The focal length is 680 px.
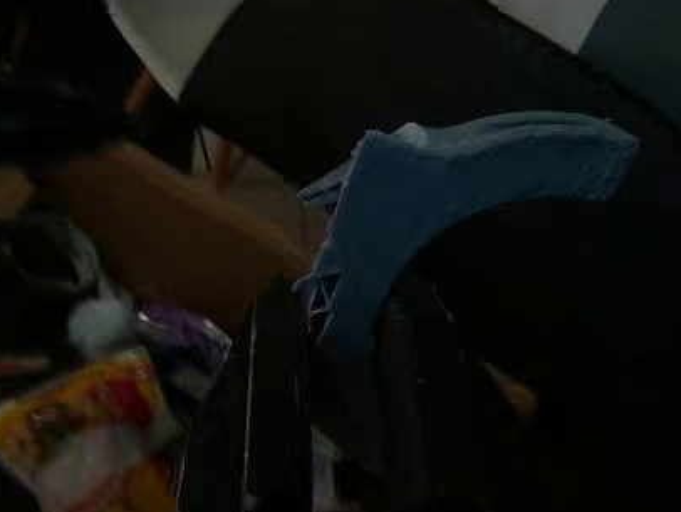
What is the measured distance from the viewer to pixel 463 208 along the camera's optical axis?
0.088 m

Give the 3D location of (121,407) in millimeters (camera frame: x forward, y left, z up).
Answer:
(324, 104, -72)

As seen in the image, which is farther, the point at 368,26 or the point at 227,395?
the point at 368,26

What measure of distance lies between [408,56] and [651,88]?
0.488 feet

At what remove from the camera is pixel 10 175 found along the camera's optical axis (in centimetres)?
46.5

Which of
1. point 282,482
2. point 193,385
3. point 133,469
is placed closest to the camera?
point 282,482

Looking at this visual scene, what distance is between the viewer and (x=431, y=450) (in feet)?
0.233

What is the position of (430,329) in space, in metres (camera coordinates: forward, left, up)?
(0.083, -0.011, -0.009)

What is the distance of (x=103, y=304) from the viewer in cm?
42.6

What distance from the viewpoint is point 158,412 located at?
339mm

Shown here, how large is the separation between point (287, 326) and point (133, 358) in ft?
0.947

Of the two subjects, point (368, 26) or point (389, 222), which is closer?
point (389, 222)

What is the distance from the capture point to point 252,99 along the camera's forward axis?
0.489m

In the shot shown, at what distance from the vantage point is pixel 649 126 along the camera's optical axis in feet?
1.228

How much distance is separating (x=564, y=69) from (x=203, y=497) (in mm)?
378

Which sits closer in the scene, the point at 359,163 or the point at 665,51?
the point at 359,163

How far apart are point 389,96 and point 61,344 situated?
0.843 feet

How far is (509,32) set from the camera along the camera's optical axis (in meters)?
0.408

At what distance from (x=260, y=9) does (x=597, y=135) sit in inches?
17.04

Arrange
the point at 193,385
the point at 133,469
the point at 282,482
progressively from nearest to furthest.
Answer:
the point at 282,482
the point at 133,469
the point at 193,385

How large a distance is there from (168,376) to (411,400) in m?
0.376

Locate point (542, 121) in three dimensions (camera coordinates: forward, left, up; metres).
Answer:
(0.090, -0.026, 0.018)

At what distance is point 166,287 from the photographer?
0.472 m
